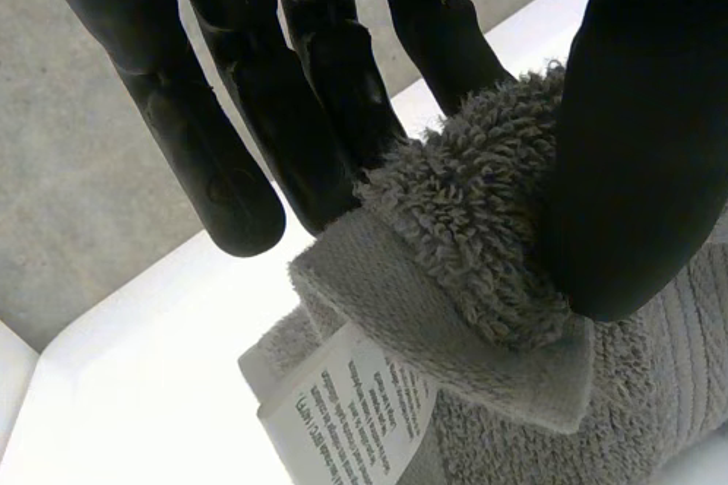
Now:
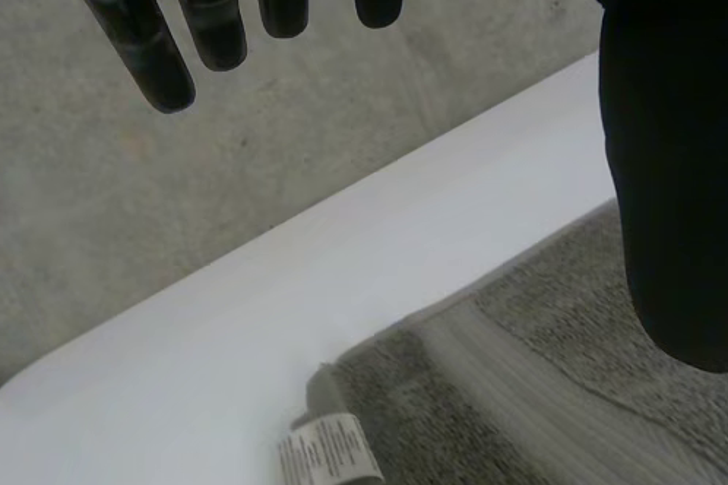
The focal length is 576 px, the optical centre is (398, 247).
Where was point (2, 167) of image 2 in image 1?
[17, 131]
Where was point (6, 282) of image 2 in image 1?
[36, 246]
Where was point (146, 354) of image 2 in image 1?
[187, 294]
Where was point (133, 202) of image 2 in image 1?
[149, 155]
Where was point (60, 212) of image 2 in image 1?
[80, 172]
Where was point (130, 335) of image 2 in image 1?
[166, 282]
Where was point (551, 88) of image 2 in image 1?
[547, 4]
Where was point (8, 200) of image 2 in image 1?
[27, 164]
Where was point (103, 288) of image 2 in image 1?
[130, 244]
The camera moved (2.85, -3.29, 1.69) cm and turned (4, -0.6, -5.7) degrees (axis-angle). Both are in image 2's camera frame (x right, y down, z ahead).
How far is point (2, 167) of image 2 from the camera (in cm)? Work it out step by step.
Same point in image 1: (17, 131)
Lens distortion: small
Without the rotation = (17, 131) rotated by (-4, 0.6, 5.7) degrees = (42, 137)
Disparity in x = 42 - 2 = 40 px
Pixels from centre = 42 - 398 = -356 px
Depth = (focal length * move right - pixels from centre * move ahead) / disparity = (576 * 2.85 - (-356) * 1.69) / 40 = (1641.6 - (-601.64)) / 40 = 2243.24 / 40 = 56.1 cm
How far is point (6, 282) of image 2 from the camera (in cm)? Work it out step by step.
Same point in image 1: (36, 246)
Lens distortion: small
Without the rotation = (36, 246) rotated by (-4, 0.6, 5.7) degrees = (44, 251)
Disparity in x = 44 - 6 = 38 px
Pixels from centre = 44 - 398 = -354 px
Depth = (focal length * move right - pixels from centre * move ahead) / disparity = (576 * 2.85 - (-354) * 1.69) / 38 = (1641.6 - (-598.26)) / 38 = 2239.86 / 38 = 58.9 cm
